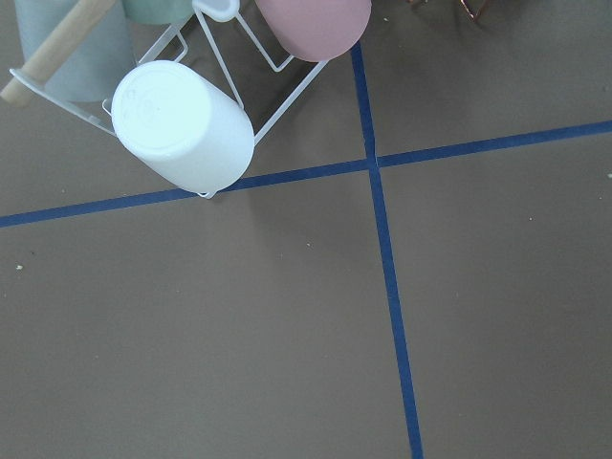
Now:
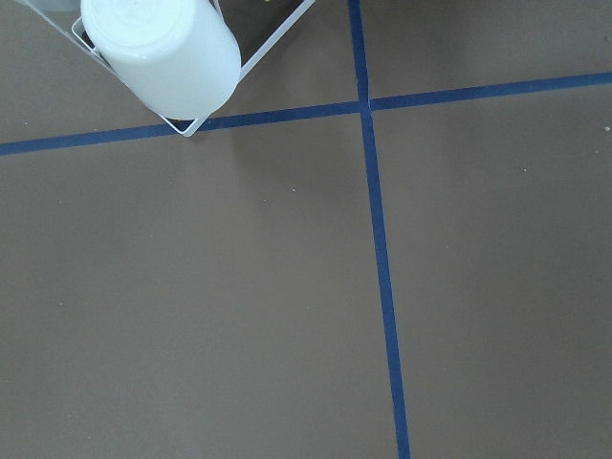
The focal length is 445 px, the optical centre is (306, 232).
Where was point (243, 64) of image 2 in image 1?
[257, 132]
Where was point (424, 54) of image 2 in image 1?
[427, 112]
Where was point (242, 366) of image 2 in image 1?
[265, 414]
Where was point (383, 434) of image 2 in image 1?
out of view
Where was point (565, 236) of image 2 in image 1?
[574, 281]
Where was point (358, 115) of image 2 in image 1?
[366, 172]
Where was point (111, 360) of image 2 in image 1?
[142, 409]
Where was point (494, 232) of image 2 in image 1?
[503, 280]
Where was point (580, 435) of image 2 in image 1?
out of view
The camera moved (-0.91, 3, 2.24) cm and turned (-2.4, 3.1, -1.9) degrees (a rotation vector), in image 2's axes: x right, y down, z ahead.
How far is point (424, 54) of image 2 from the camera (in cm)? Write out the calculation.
In image 1: (427, 112)
Lens distortion: small
Without the rotation = (427, 112) rotated by (2.4, -3.1, 1.9) degrees = (407, 97)
Disparity in y = 97 - 54 = 43 px
Pixels from centre = 97 - 232 = -135 px
Depth = (focal length × move down - pixels from centre × move ahead) / disparity = (445 × 3 - (-135) × 2.24) / 43 = (1335 - (-302.4)) / 43 = 1637.4 / 43 = 38.1 cm
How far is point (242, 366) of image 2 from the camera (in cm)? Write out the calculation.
In image 1: (265, 414)
Lens distortion: small
Without the rotation = (265, 414) rotated by (2.4, -3.1, 1.9) degrees = (236, 392)
Disparity in y = 392 - 366 = 26 px
Pixels from centre = 392 - 232 = 160 px
Depth = (focal length × move down - pixels from centre × move ahead) / disparity = (445 × 3 - 160 × 2.24) / 26 = (1335 - 358.4) / 26 = 976.6 / 26 = 37.6 cm
